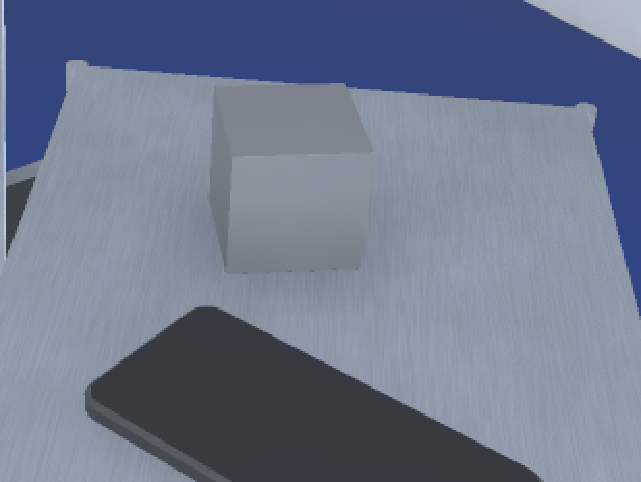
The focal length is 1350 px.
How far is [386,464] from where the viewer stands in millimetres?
418

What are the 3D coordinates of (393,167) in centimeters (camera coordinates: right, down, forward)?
(3.1, -3.1, 57.9)

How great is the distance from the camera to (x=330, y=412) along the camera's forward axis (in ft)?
1.429

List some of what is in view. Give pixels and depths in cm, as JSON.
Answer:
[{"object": "cube", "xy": [289, 177], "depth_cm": 48.6}, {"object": "phone", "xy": [320, 458], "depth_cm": 41.8}]

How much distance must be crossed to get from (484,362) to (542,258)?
73 millimetres

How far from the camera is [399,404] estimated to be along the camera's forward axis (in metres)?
0.442

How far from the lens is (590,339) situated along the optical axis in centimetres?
49.3

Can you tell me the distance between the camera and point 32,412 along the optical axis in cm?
43.5

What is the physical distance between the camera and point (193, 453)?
1.358ft

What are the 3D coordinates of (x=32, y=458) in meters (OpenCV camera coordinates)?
(-0.091, 0.068, 0.418)

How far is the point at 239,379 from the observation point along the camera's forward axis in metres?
0.445

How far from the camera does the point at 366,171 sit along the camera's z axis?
49.1 cm
